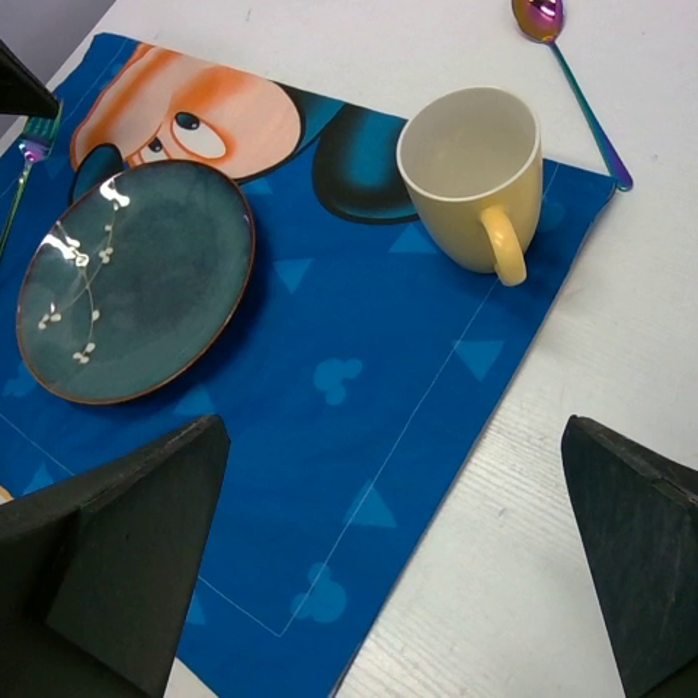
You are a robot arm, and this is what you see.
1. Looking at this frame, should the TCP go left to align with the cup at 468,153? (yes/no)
no
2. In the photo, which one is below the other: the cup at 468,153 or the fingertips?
the fingertips
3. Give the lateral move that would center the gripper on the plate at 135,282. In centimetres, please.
left 21.0cm
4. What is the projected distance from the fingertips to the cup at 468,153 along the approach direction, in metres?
0.246m
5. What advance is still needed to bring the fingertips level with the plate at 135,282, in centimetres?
26.2cm
